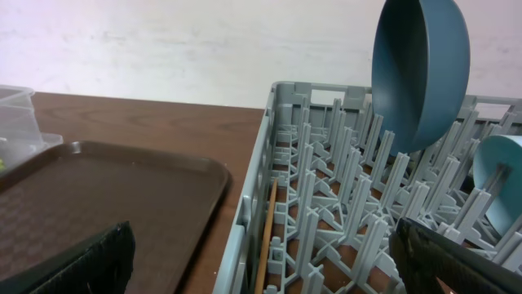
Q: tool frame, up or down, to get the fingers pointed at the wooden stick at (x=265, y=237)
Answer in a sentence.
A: The gripper should go down.
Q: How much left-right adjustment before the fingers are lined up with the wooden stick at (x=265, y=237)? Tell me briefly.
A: 0.6 cm right, roughly.
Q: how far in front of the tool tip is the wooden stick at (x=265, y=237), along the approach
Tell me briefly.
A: Approximately 14.1 cm.
